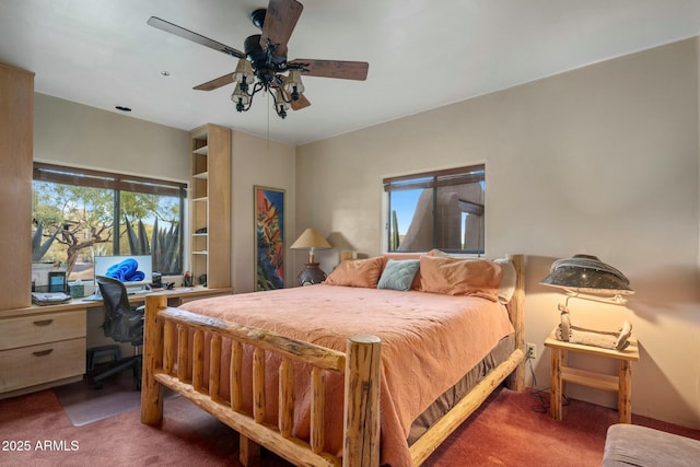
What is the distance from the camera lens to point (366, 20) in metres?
2.04

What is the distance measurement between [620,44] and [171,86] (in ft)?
11.2

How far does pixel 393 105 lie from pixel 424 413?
2766 mm

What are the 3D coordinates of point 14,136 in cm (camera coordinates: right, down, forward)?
(-255, -74, 258)

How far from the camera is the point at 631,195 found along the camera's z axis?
2.37 metres

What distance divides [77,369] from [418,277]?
2928 mm

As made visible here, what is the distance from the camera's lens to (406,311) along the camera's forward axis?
204 centimetres

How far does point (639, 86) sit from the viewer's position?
2.36m

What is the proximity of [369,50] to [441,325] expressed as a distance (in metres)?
1.88

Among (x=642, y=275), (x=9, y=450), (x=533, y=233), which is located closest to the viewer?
(x=9, y=450)

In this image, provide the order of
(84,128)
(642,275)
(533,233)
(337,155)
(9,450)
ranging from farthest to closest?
(337,155)
(84,128)
(533,233)
(642,275)
(9,450)

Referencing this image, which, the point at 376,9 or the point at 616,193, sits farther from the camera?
the point at 616,193

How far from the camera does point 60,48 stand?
2330mm

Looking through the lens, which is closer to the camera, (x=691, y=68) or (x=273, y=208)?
(x=691, y=68)

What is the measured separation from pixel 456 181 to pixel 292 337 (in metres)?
2.36

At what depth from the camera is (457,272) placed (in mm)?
2688

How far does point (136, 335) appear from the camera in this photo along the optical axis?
2869 millimetres

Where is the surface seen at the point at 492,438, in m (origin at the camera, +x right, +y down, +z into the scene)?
(0.86, 1.23, 2.04)

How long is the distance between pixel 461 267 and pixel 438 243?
743 millimetres

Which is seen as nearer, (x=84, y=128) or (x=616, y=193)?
(x=616, y=193)

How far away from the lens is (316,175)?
449cm

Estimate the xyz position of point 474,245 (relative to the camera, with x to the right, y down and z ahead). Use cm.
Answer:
(117, 11, 318)

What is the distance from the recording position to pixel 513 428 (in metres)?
2.15
